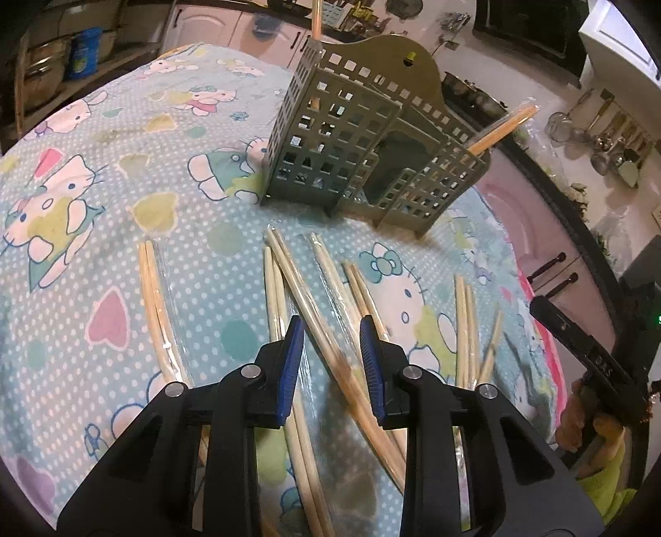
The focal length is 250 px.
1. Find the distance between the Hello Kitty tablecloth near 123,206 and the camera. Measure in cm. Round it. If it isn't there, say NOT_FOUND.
12 centimeters
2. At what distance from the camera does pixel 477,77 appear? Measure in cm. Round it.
107 centimeters
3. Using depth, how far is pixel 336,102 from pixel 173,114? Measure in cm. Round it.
19 centimeters
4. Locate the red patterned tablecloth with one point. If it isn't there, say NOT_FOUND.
NOT_FOUND
